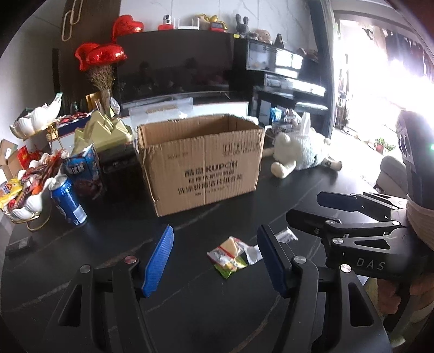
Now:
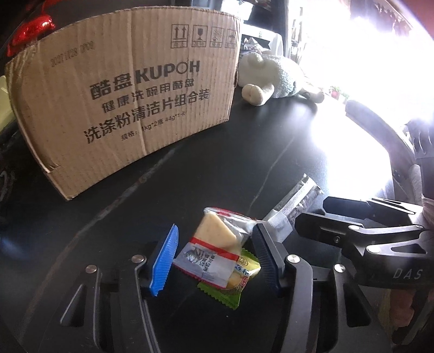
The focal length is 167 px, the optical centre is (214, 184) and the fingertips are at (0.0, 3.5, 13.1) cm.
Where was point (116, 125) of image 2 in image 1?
[193, 188]
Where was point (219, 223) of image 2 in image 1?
[232, 243]
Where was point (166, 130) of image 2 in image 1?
[217, 194]
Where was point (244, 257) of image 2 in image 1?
[238, 259]
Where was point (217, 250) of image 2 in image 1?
[227, 253]
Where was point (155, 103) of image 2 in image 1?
[213, 181]
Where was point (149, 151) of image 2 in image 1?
[206, 202]
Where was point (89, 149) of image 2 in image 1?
[178, 197]
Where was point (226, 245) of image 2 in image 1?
[231, 252]
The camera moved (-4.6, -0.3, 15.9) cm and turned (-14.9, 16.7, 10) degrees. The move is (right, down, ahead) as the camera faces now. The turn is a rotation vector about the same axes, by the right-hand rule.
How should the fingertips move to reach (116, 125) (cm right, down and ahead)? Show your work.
In image 1: (193, 188)
Lens distortion: too large to triangulate
Estimated depth: about 11.9 cm
Right of the camera: about -8.4 cm
Down from the camera: about -5.1 cm
From the fingertips = (right, down, depth) - fingertips = (-8.4, -5.1, 11.9) - (0.0, 3.5, 13.1) = (-8.4, -8.6, -1.2) cm
Between the fingers? no
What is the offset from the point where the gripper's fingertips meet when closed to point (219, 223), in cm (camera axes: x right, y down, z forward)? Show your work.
In image 1: (232, 243)
Lens distortion: small
Without the rotation = (232, 243) rotated by (14.9, -16.7, -10) degrees = (189, 198)
Disparity in x = 189 - 219 = -30 px
Pixels from centre = 189 - 214 = -25 px
Depth = (focal length * move right - pixels from centre * move ahead) / disparity = (167 * (-4.6) - (-25) * 15.9) / (-30) = (-768.2 - (-397.5)) / (-30) = -370.7 / (-30) = 12.4 cm
Right of the camera = (x - centre x) * depth / focal length = (219 - 214) * 12.4 / 167 = 0.4 cm
Down from the camera = (y - centre y) * depth / focal length = (223 - 184) * 12.4 / 167 = 2.9 cm
From the fingertips = (right, down, depth) - fingertips = (0.4, 2.9, 12.4) - (0.0, 3.5, 13.1) = (0.4, -0.6, -0.7) cm
Between the fingers? yes
